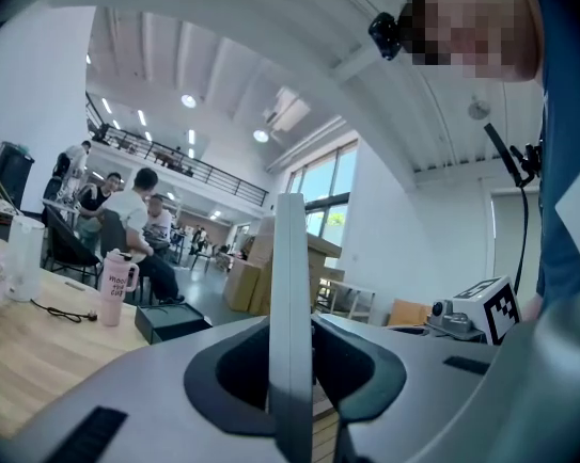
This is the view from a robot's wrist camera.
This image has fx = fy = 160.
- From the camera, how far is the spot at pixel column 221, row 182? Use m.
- 5.92 m
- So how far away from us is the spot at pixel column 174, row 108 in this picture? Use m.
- 4.61 m
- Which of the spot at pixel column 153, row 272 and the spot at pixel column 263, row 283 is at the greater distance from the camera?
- The spot at pixel column 263, row 283
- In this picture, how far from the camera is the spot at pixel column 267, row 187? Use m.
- 6.84 m
